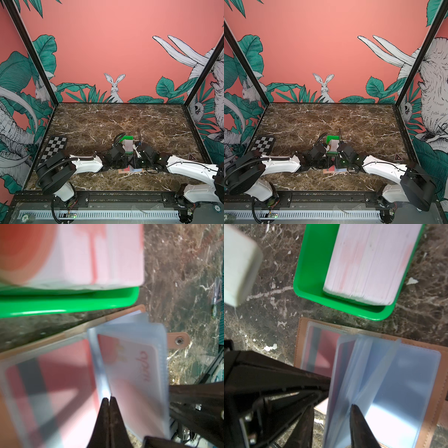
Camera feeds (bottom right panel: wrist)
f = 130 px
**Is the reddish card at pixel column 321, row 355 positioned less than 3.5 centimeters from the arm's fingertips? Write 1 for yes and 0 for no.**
0

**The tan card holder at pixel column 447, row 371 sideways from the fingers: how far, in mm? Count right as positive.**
+99

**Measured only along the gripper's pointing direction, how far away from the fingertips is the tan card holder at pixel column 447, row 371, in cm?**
2.2

